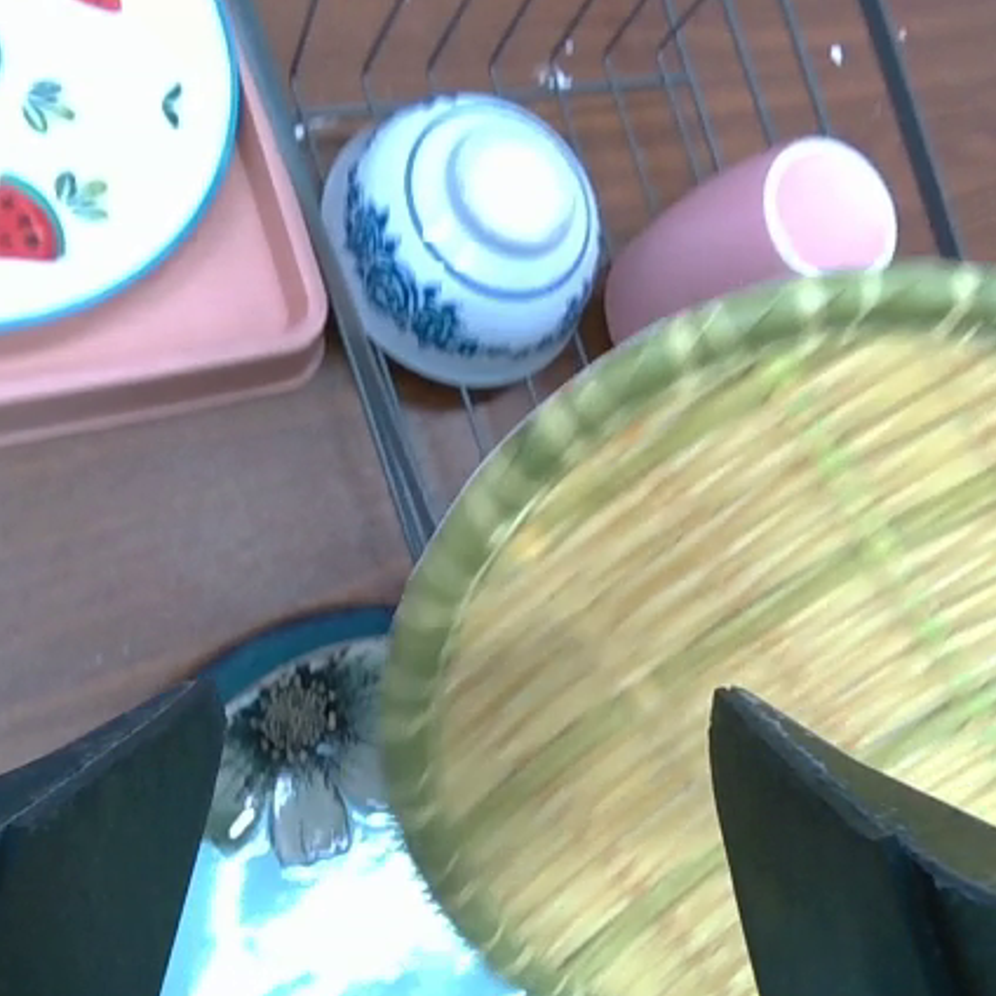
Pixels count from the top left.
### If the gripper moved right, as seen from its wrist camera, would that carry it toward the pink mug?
yes

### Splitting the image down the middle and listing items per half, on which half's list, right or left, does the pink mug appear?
right

